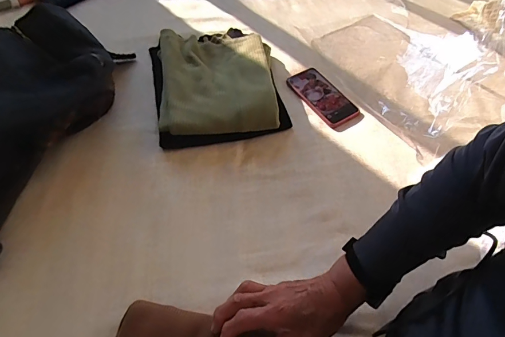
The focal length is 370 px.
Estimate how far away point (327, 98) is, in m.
0.78
